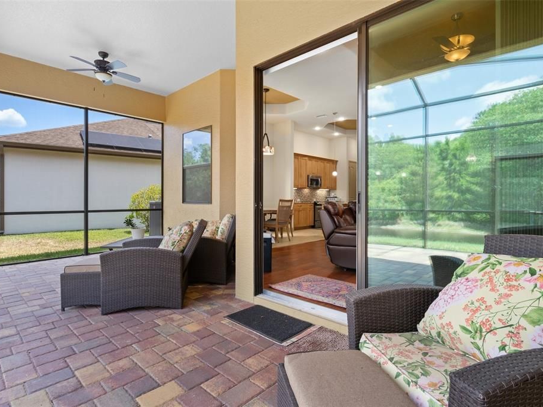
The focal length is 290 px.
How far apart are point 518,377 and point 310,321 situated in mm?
1868

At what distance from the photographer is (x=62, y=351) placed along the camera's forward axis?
200 centimetres

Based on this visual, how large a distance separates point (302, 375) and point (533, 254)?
1.18 meters

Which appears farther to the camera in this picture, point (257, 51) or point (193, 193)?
point (193, 193)

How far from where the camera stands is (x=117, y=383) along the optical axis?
1.65 meters

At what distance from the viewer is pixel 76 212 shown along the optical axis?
5.39 m

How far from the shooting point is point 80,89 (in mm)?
5155

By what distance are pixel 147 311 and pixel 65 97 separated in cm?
434

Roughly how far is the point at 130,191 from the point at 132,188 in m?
0.10

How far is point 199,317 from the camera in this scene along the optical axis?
260 cm

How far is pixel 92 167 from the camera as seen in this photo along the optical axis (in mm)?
5779

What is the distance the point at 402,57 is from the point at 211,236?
2909 mm

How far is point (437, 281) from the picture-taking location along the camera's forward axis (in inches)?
77.1

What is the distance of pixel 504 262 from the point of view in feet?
4.08

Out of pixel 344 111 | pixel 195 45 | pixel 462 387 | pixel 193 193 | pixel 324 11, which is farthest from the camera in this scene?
pixel 344 111

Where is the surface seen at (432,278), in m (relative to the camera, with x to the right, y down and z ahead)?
(1.09, 0.51, 1.99)

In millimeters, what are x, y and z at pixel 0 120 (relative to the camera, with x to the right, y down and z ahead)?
(-4581, -1397, 4893)

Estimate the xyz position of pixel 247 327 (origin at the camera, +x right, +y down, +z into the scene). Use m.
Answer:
(-0.20, 1.02, 2.38)

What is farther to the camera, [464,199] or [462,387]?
[464,199]

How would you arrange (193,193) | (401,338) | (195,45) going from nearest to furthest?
(401,338) → (195,45) → (193,193)

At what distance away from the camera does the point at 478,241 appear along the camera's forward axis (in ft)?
5.96

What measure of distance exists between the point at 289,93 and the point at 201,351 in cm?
495

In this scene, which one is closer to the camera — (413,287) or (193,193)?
(413,287)
